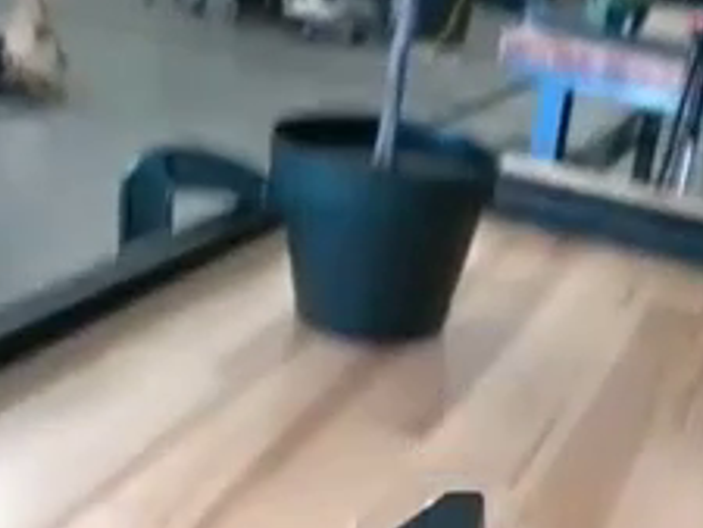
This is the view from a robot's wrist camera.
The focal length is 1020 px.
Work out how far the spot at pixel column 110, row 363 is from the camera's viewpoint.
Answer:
52.8 cm
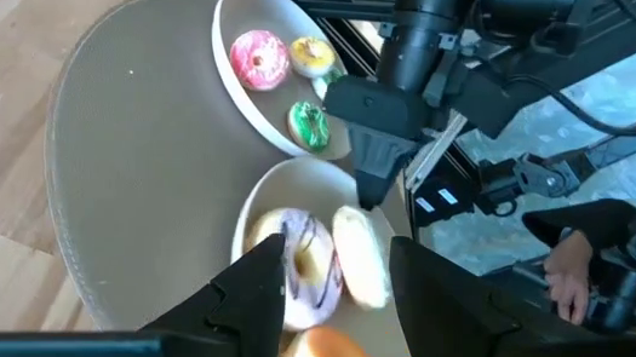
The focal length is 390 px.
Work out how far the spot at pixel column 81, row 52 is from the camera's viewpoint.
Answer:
24.8 cm
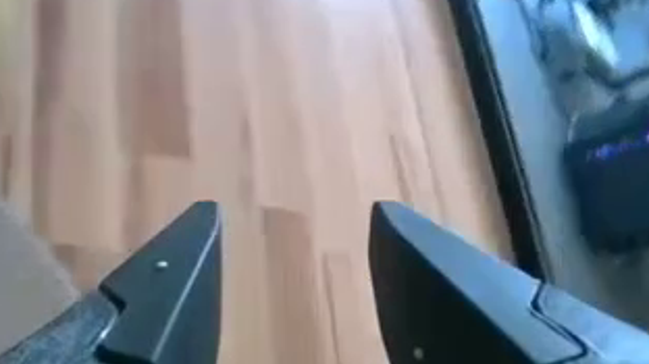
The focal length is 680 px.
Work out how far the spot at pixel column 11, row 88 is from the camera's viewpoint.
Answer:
27.2 cm
